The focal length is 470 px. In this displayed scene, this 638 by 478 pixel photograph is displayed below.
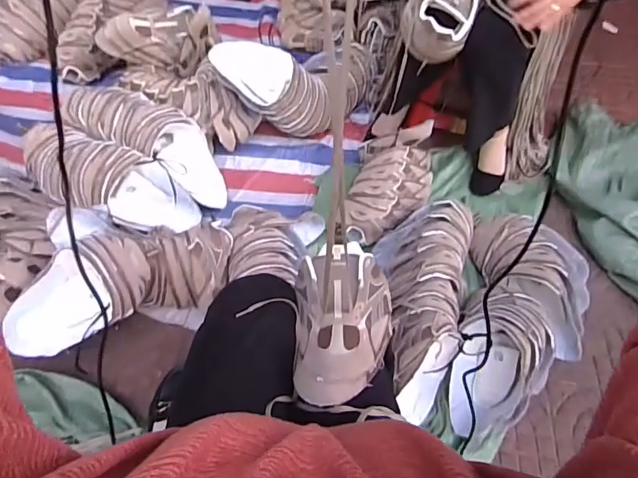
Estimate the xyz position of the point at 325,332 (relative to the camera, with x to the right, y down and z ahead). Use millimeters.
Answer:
(9, 133, 659)

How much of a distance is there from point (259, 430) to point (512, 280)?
0.942 m

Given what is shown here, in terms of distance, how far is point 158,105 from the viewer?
4.018 feet

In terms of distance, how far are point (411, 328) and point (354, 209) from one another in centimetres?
32.6

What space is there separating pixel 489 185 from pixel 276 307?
894 millimetres

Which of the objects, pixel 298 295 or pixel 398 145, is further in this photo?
pixel 398 145

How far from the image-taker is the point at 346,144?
1434mm

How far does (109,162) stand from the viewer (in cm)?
108.0

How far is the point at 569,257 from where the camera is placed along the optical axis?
107.7cm

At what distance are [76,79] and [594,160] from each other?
159.6 cm

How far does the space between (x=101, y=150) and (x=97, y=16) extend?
642 millimetres

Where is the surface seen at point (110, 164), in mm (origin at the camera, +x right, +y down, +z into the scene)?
(-484, -172, 1084)

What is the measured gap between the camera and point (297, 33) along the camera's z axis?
1621mm

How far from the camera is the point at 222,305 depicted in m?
0.729

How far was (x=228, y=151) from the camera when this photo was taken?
1.340 meters

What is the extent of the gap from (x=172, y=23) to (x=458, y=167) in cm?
90.9

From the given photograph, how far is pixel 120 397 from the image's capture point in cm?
94.4

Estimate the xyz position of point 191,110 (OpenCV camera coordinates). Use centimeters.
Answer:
(-35.0, -35.2, 128.6)

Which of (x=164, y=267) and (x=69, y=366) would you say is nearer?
(x=69, y=366)

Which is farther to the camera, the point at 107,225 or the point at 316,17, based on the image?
the point at 316,17

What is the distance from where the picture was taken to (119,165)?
1097mm

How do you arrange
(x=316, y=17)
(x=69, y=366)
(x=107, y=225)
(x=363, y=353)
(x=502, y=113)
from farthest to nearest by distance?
1. (x=316, y=17)
2. (x=502, y=113)
3. (x=107, y=225)
4. (x=69, y=366)
5. (x=363, y=353)

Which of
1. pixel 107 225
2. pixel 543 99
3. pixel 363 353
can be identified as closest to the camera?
pixel 363 353
